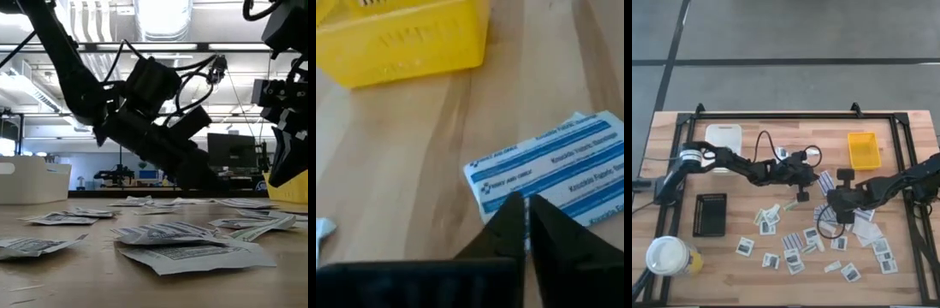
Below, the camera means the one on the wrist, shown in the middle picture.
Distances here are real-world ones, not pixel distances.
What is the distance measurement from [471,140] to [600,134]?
7.8cm

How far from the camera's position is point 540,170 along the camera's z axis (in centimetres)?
14.7

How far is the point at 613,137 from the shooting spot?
14.5cm

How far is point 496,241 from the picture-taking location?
0.067 m

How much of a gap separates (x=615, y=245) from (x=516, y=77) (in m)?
0.136

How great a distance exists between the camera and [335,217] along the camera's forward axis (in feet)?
0.564

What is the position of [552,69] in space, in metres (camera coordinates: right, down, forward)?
(0.061, -0.063, 0.199)

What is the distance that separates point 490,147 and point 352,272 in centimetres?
13.6

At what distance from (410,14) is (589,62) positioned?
126mm

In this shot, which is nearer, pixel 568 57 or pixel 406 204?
pixel 406 204

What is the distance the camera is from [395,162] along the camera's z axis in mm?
187

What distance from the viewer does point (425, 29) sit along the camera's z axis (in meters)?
0.191

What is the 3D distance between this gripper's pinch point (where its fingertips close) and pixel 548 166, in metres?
0.046

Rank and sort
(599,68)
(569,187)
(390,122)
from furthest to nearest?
(390,122) > (599,68) > (569,187)

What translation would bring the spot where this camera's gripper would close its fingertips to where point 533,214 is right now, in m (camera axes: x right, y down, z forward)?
(-0.002, -0.001, -0.020)

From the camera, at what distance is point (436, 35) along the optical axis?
195 millimetres

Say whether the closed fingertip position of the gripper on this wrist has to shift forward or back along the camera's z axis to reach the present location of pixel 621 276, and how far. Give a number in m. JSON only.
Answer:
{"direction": "back", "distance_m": 0.071}

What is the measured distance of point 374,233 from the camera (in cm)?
15.6

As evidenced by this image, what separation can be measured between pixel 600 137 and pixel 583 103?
0.031 metres

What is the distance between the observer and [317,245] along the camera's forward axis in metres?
0.162

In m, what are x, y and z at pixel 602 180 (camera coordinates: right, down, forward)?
(0.066, 0.013, 0.132)

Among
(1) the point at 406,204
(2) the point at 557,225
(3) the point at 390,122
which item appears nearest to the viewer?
(2) the point at 557,225

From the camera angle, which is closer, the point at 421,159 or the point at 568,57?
the point at 421,159

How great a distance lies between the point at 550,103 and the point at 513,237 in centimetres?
12.8

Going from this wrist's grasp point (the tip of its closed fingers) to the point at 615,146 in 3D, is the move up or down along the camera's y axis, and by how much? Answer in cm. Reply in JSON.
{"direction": "up", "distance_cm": 2.4}

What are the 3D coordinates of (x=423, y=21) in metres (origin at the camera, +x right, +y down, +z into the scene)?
(-0.030, -0.087, 0.186)

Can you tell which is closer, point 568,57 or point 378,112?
point 568,57
